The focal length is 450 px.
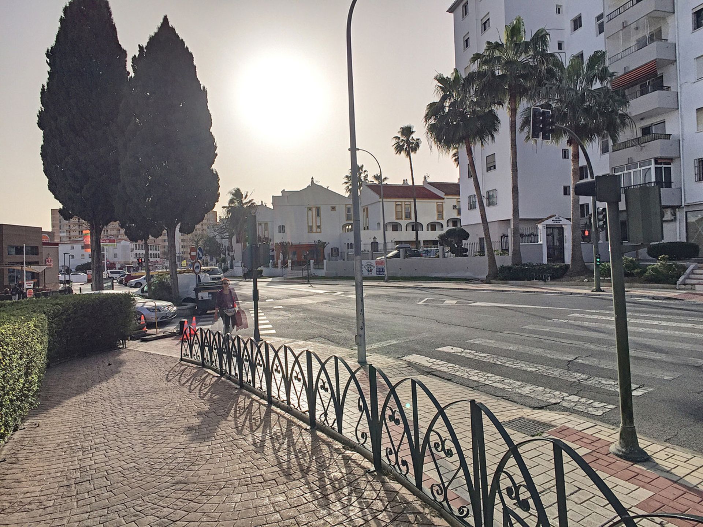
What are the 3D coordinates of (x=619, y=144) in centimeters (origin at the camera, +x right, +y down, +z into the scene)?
(1762, -783, 2975)

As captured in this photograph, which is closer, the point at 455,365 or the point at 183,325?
the point at 455,365

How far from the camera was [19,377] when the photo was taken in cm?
570

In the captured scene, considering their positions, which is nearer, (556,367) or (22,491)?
(22,491)

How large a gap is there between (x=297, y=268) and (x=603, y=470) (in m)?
51.7

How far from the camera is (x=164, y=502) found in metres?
3.83

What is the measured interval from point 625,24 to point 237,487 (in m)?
36.3

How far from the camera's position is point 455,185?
6612 cm

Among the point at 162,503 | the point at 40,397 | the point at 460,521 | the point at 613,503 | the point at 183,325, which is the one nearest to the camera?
the point at 613,503

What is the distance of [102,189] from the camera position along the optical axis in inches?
931

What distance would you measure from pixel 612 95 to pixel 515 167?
20.1ft

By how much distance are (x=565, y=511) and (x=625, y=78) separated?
34.1 m

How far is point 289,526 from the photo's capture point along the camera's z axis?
3.36 metres

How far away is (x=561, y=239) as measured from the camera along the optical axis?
30.8m

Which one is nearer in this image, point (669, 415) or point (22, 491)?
point (22, 491)

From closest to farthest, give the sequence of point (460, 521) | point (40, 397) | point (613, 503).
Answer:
point (613, 503), point (460, 521), point (40, 397)

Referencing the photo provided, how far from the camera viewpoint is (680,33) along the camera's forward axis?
86.6ft

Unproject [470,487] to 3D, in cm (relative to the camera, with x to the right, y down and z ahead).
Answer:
(84, 157, 318)

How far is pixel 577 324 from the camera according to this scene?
1195 cm

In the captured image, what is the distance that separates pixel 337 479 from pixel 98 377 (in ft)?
22.3

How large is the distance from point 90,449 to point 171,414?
3.87 feet

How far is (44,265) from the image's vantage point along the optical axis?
114ft

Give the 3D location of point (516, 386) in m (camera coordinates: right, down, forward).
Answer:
(2.60, 1.93, 7.12)
